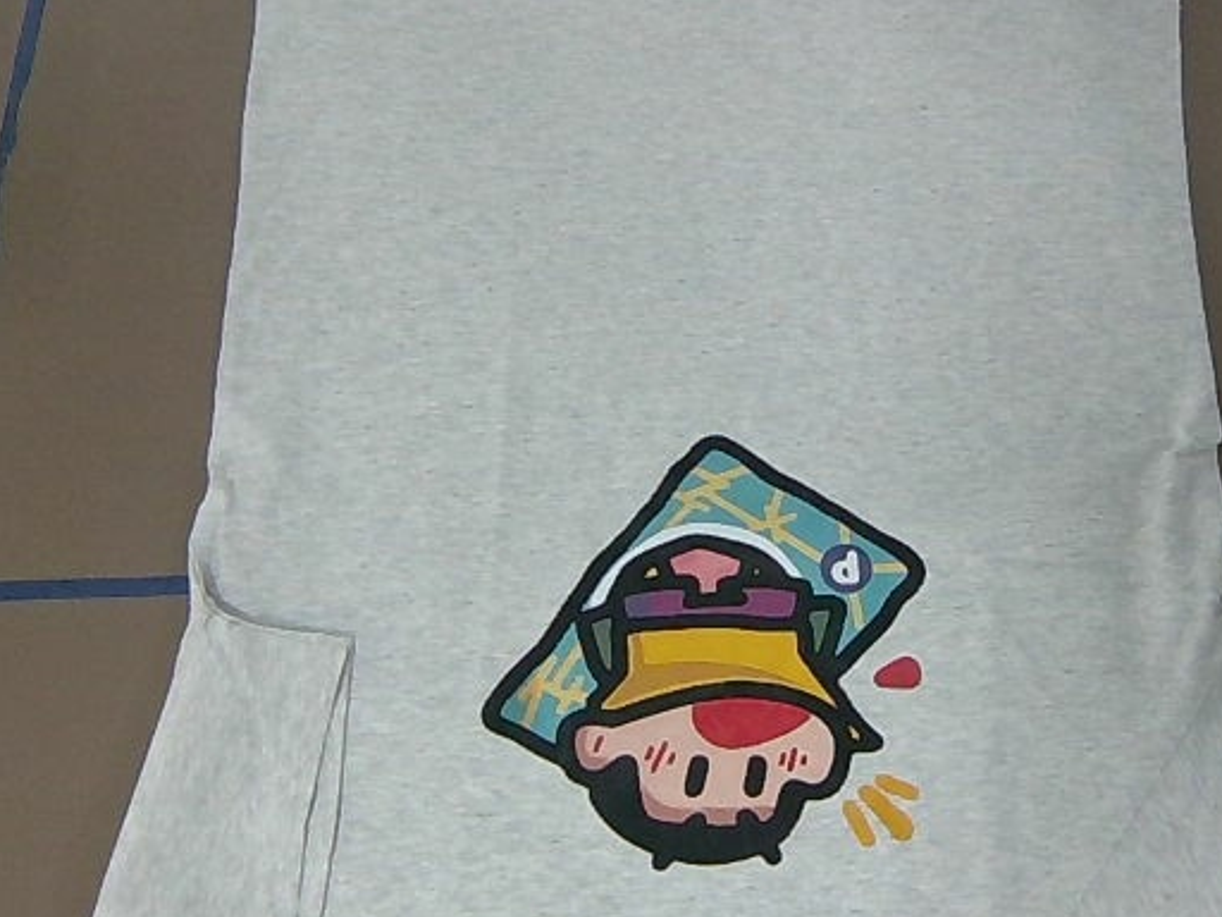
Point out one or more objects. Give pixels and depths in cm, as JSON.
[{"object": "grey cartoon print t-shirt", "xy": [721, 643], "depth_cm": 81.3}]
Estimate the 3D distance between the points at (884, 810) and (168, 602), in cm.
36.6
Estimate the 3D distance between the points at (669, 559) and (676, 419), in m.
0.077
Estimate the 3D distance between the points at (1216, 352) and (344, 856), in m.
0.508
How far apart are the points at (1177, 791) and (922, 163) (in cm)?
37.0
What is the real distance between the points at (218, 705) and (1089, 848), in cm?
41.7
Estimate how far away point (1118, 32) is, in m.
0.978
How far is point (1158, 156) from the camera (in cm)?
93.8
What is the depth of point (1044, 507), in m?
0.843
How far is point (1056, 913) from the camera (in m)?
0.770
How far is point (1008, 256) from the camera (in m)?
0.912
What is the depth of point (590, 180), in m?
0.921
